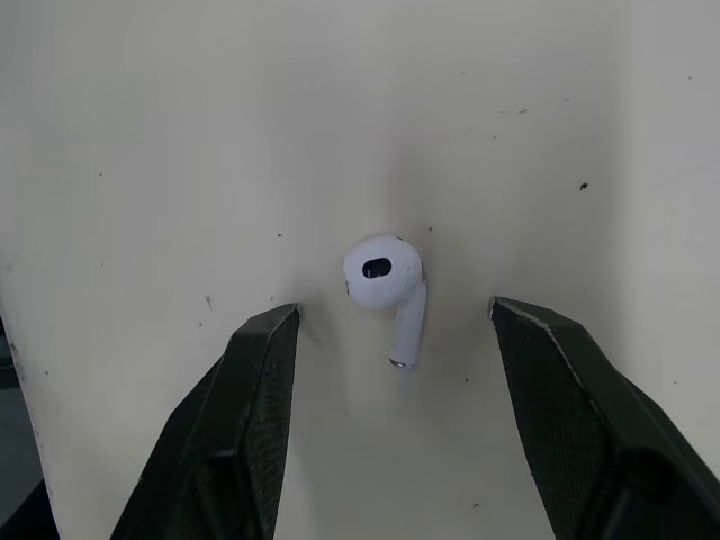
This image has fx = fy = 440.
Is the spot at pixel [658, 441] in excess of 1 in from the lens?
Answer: yes
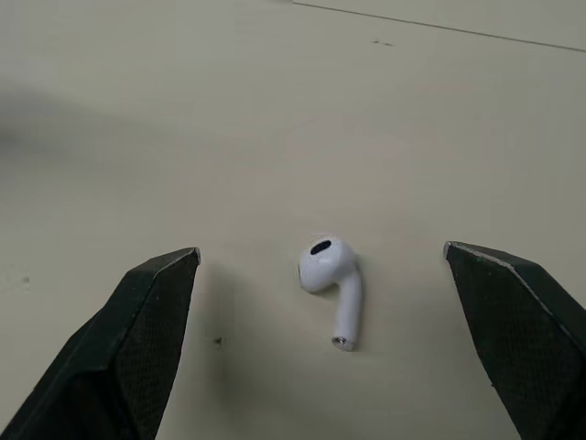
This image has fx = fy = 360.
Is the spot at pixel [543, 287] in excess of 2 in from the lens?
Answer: yes
